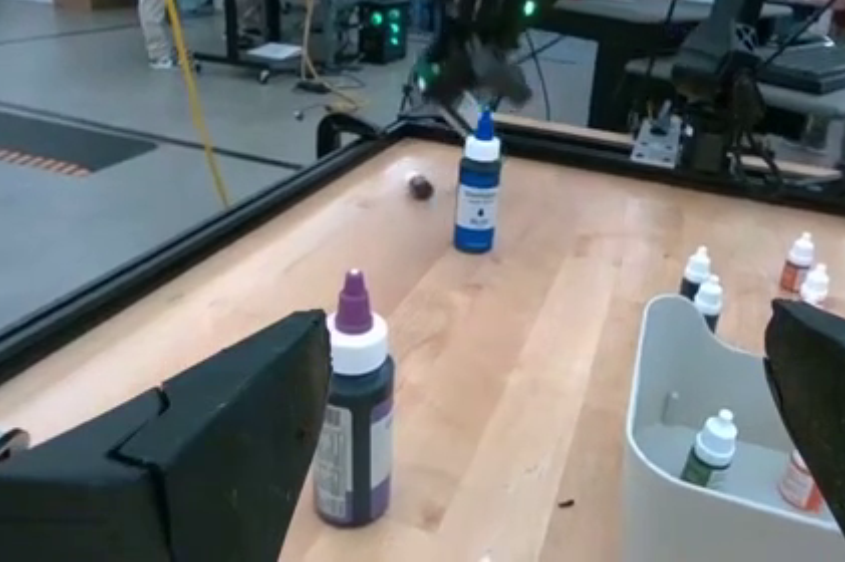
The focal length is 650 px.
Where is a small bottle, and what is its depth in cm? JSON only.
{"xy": [480, 163], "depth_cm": 49.2}
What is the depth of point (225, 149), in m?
2.679
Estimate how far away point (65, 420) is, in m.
0.316
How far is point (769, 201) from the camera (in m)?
0.683
